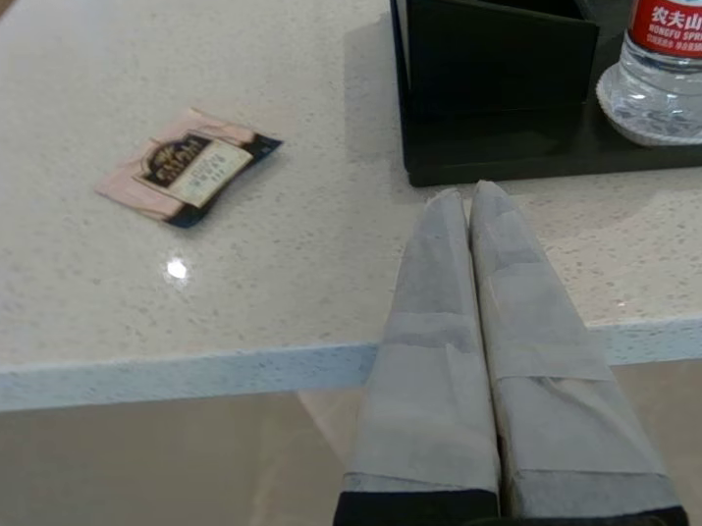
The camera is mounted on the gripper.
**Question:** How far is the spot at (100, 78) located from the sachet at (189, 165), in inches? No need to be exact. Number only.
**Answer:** 6

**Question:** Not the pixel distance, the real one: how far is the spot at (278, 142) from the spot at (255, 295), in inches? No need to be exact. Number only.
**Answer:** 5

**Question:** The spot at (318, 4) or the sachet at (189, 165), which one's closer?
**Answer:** sachet at (189, 165)

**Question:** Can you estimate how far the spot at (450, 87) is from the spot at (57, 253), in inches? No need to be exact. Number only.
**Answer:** 10

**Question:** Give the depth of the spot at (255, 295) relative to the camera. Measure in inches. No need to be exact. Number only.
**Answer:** 14

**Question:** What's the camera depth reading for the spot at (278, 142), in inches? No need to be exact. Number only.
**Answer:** 16

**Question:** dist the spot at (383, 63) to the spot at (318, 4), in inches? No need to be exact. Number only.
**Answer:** 5

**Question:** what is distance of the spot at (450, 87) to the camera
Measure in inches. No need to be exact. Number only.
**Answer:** 16

